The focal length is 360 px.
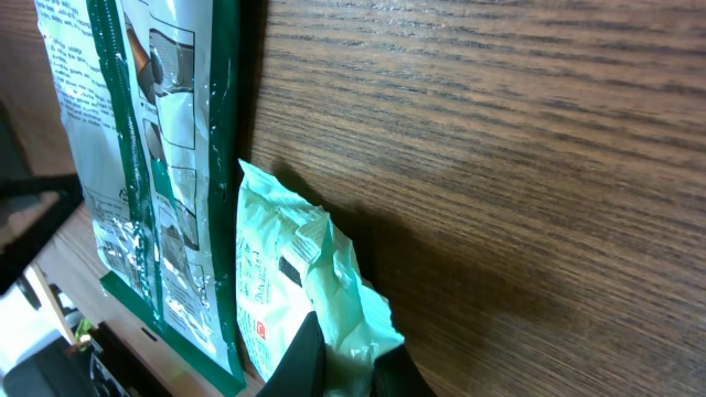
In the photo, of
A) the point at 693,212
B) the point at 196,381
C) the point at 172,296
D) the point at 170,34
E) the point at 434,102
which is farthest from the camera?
the point at 196,381

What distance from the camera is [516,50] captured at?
6.8 cm

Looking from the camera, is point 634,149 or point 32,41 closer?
point 634,149

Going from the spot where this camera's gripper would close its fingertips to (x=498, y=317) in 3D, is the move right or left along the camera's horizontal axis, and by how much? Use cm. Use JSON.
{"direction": "right", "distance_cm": 3.9}

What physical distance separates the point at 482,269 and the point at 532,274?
0.038 feet

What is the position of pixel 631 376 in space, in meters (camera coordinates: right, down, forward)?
(0.062, 0.039, 0.078)

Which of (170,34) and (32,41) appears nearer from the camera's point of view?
(170,34)

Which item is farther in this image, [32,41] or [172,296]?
[32,41]

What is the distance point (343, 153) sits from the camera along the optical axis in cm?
10.3

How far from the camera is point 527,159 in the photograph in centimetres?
7.4

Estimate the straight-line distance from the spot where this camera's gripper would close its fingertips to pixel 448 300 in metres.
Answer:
0.029

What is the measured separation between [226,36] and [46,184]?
0.192 metres

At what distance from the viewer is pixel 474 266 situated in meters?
0.091

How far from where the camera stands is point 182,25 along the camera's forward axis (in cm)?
10.1

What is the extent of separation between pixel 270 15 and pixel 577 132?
83 mm

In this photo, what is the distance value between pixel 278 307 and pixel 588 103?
92 mm

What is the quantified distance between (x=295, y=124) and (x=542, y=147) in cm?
6.9

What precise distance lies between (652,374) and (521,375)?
0.095 ft

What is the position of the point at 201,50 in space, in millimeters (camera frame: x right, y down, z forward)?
(-43, -43, 104)

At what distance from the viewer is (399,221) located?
10.0 centimetres

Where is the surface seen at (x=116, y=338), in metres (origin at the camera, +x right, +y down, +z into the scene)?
(-0.290, 0.175, 0.441)

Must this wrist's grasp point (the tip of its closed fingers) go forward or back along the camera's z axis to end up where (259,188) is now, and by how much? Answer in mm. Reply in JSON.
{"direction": "forward", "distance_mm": 19}

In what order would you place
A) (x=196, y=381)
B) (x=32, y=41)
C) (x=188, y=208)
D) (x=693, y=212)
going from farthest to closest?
(x=196, y=381), (x=32, y=41), (x=188, y=208), (x=693, y=212)

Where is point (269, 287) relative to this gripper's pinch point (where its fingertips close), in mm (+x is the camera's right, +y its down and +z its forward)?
(-24, -8, 13)

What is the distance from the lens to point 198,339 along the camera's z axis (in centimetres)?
19.7

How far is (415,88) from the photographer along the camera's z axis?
0.083 metres

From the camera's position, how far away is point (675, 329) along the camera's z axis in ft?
0.228
